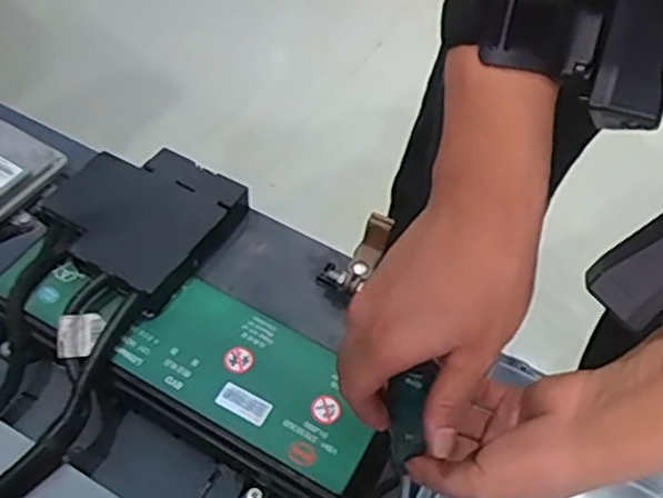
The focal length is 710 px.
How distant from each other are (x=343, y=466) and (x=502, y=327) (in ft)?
0.838

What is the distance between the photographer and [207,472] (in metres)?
0.596

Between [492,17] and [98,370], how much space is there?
0.415m

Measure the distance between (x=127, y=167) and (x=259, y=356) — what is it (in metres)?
0.222

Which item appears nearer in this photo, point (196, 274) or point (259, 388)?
point (259, 388)

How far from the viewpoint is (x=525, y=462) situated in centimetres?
35.6

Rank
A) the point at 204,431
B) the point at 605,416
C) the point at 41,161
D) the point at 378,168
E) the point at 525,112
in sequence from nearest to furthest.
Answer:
the point at 525,112, the point at 605,416, the point at 204,431, the point at 41,161, the point at 378,168

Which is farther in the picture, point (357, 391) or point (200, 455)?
point (200, 455)

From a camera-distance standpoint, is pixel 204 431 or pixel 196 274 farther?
pixel 196 274

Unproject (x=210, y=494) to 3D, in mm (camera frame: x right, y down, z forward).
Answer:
(-100, 202, 585)

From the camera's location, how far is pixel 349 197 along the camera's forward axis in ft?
3.821

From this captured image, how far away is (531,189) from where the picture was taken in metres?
0.316

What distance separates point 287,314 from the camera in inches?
24.32

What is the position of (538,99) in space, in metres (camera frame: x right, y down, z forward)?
(0.090, -0.065, 0.309)

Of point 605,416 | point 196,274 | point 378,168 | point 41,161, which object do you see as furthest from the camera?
point 378,168

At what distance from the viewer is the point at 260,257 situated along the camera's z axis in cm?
64.4

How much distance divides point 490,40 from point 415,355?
0.470 ft

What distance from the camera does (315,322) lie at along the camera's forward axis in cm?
61.3

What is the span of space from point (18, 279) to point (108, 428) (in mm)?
148

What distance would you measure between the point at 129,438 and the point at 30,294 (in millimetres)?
149

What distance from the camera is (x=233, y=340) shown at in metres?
0.593

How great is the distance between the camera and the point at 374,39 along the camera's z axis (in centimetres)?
143.9

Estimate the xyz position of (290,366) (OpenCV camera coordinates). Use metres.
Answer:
(-0.034, 0.096, 0.585)
